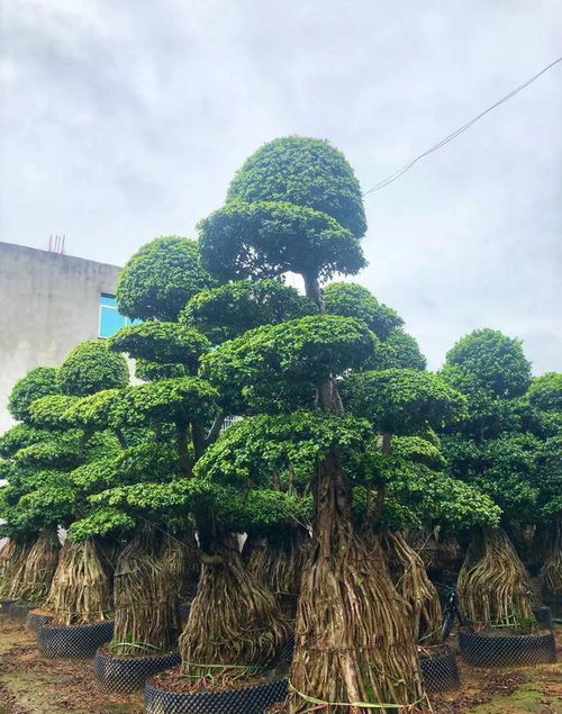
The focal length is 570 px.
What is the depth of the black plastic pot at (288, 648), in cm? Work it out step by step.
Edge pixels: (291, 635), (285, 665)
Physical size: about 35.9 cm
Apparent size = sqrt((291 - 285)^2 + (665 - 635)^2) = 31 px
Distance from the camera = focal length * physical size / apparent size = 570 * 35.9 / 31 = 660.1 cm
